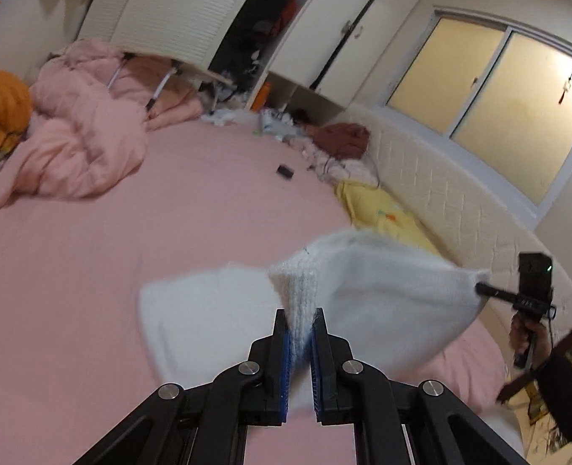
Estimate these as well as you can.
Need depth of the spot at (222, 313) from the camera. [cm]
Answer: 40.4
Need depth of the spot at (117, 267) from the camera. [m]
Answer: 0.371
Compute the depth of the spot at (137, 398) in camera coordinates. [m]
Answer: 0.232
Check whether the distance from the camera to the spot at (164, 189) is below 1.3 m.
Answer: yes
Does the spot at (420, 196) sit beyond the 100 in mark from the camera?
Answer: no
